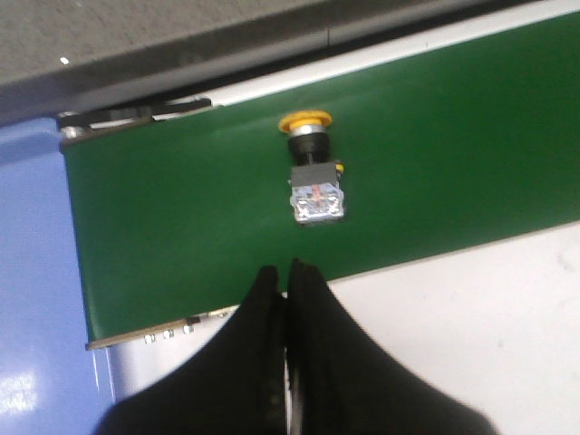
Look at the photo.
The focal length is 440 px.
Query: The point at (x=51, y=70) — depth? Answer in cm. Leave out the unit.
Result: 34.3
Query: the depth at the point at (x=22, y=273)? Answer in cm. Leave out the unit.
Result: 40.4
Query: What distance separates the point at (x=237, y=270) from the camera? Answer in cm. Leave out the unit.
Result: 32.2
